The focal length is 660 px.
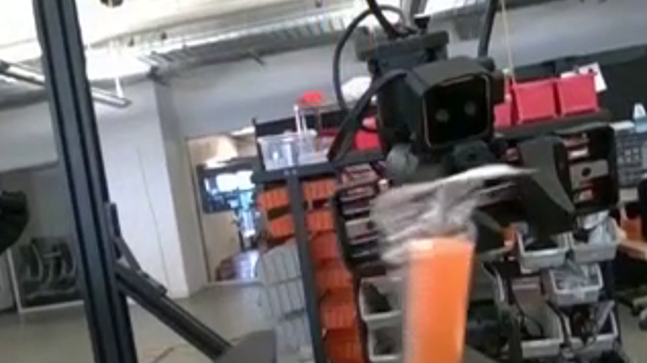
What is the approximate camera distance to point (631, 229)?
2.39 metres

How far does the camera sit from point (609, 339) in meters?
2.22

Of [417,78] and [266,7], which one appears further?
[266,7]

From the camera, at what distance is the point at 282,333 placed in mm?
2965

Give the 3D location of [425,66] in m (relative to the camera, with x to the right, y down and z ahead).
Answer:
(0.065, -0.074, 0.441)

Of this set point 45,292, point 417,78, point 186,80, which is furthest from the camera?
point 186,80

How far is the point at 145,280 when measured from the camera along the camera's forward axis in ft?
2.20

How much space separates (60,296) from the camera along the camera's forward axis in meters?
4.84

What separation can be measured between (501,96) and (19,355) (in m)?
4.79

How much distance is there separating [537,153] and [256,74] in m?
4.95

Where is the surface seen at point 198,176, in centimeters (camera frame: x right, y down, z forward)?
(-98.7, -3.4, 515.4)

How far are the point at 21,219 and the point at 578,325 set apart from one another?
6.329ft

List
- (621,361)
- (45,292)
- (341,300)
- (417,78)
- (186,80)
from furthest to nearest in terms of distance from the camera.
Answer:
(186,80) > (45,292) > (341,300) > (621,361) > (417,78)

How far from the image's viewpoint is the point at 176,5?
4.76 meters

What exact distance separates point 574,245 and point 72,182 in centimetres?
184.9

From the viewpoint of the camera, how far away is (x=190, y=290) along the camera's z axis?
16.364 ft

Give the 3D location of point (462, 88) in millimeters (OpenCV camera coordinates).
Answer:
(86, -57, 427)

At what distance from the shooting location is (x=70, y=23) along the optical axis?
26.13 inches

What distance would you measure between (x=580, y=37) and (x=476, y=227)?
502.6 cm

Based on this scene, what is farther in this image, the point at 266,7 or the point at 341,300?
the point at 266,7

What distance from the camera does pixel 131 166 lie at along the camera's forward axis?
5.08 meters

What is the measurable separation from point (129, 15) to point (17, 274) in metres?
2.15

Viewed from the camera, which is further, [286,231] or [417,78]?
[286,231]
